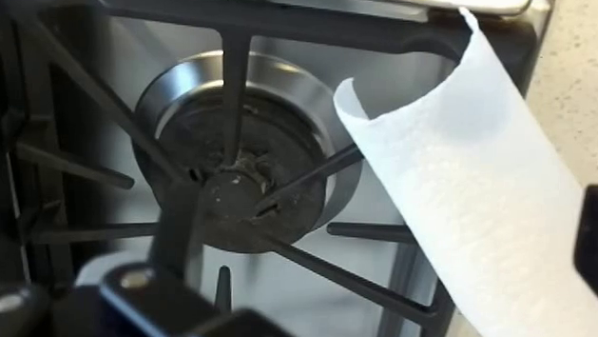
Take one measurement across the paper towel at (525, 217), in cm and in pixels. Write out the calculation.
Physical size ≈ 8.1 cm
Edges: (436, 273), (579, 184)
Size in pixels = √((579 - 436)² + (273 - 184)²) = 168 px
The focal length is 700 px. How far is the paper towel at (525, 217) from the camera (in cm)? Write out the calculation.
Distance from the camera = focal length · physical size / size in pixels = 700 · 8.1 / 168 = 33.8 cm
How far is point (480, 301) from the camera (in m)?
0.36
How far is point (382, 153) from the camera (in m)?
0.31
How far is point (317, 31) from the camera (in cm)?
34.3
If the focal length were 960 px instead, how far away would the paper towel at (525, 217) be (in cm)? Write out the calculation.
Distance from the camera = focal length · physical size / size in pixels = 960 · 8.1 / 168 = 46.3 cm
